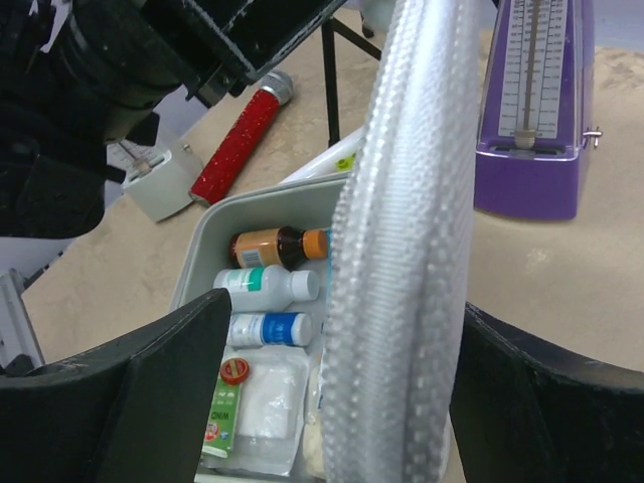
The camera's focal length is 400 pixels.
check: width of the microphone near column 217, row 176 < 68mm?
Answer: yes
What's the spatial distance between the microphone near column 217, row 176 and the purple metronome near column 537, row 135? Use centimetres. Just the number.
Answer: 37.3
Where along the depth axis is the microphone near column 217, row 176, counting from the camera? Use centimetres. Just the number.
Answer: 51.5
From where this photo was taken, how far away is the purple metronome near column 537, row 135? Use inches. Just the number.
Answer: 11.9
